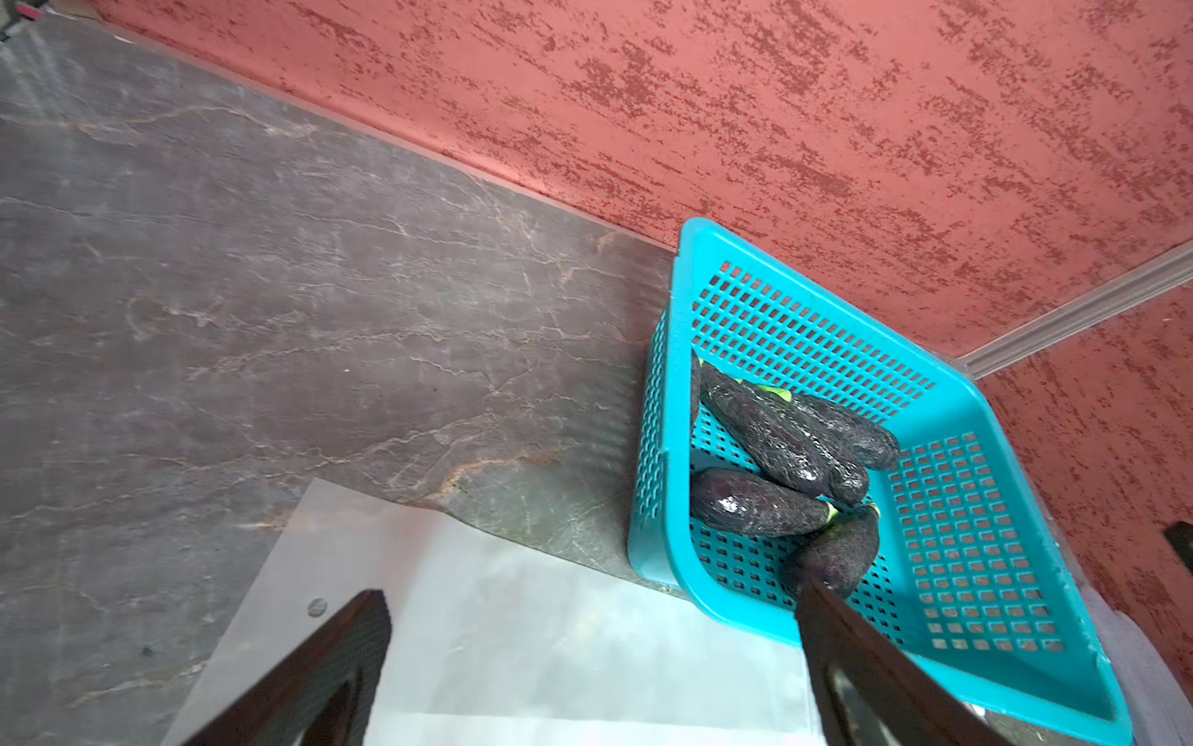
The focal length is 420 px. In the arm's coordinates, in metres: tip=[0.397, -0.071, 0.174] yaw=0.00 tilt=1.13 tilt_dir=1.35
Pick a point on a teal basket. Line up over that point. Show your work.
Teal basket: pixel (967, 592)
Spot straight below the gripper: (457, 650)
Error right in the image ≈ 0.390 m
Error up in the image ≈ 0.042 m
Image right, in the arm's axes = (cos(yaw), sin(yaw)) = (cos(0.00), sin(0.00)) = (1.000, 0.000)
Image up, in the arm's axes = (-sin(yaw), cos(yaw)) = (0.000, 1.000)
Move = error right × image right + error up × image up = 0.390 × (1.000, 0.000) + 0.042 × (0.000, 1.000) = (0.390, 0.042) m
New position = tip + move = (0.397, -0.071) + (0.390, 0.042) = (0.787, -0.029) m
Length of the move = √(0.390² + 0.042²) = 0.392 m
Lined up to begin with (within 0.02 m)? 0.392 ≥ 0.02, so no
